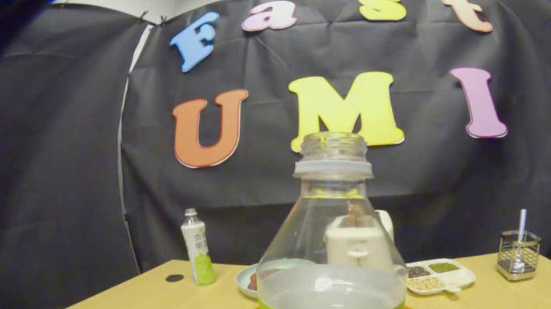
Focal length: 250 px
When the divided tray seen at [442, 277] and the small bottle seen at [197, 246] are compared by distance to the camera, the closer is the divided tray.
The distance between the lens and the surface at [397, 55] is 29.9 inches.
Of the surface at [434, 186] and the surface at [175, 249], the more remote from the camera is the surface at [175, 249].
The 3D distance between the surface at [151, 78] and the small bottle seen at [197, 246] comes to 35.4 inches.
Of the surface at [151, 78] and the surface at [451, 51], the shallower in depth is the surface at [451, 51].
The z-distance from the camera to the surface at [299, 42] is 34.8 inches.
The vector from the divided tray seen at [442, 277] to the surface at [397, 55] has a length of 32.0 inches.
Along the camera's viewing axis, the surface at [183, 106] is 37.4 inches out.
